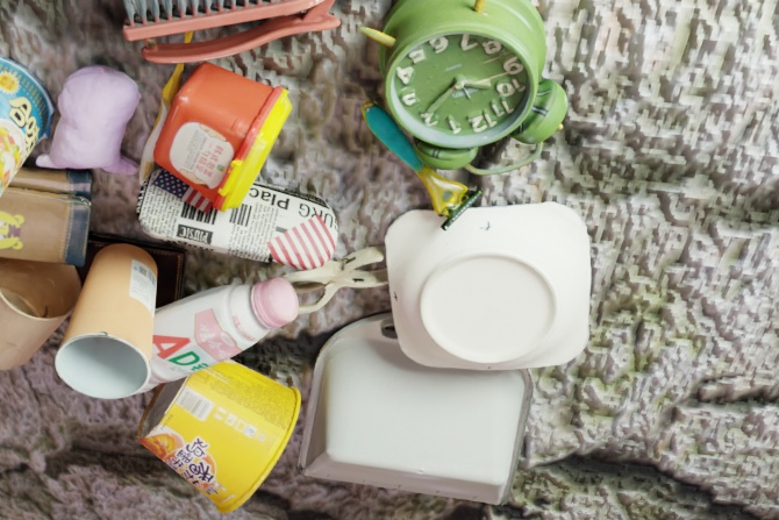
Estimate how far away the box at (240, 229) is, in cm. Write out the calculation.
Edges: (138, 197), (338, 238)
Physical size across the view: about 16.4 cm
Size in pixels = sqrt((338 - 138)^2 + (238 - 197)^2) = 204 px
Focal length: about 1070 px
Distance = focal length * physical size / size in pixels = 1070 * 16.4 / 204 = 86.0 cm
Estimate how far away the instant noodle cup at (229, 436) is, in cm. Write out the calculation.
Edges: (297, 389), (205, 496)
Physical size across the view: about 13.5 cm
Size in pixels = sqrt((297 - 205)^2 + (496 - 389)^2) = 141 px
Distance = focal length * physical size / size in pixels = 1070 * 13.5 / 141 = 102.4 cm
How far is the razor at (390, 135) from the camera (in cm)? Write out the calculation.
Edges: (364, 106), (476, 201)
Physical size across the view: about 11.2 cm
Size in pixels = sqrt((476 - 364)^2 + (201 - 106)^2) = 147 px
Distance = focal length * physical size / size in pixels = 1070 * 11.2 / 147 = 81.5 cm
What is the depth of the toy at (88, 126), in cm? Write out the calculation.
Edges: (89, 65), (89, 169)
Physical size across the view: about 8.2 cm
Size in pixels = 169 - 65 = 104 px
Distance = focal length * physical size / size in pixels = 1070 * 8.2 / 104 = 84.4 cm
